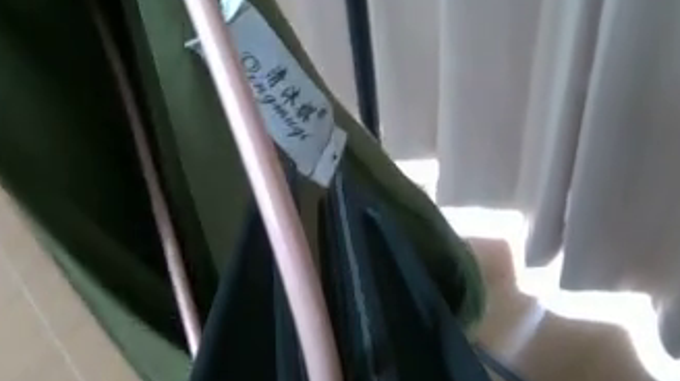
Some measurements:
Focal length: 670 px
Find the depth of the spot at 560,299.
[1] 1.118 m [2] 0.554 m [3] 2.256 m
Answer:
1
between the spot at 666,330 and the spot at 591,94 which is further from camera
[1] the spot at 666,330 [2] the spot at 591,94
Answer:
1
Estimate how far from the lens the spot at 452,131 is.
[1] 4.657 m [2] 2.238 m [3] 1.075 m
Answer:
3
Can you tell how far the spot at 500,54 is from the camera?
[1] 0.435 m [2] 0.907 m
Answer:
2
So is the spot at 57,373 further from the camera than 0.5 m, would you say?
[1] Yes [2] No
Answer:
1
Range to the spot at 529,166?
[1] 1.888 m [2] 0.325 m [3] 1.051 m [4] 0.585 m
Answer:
3
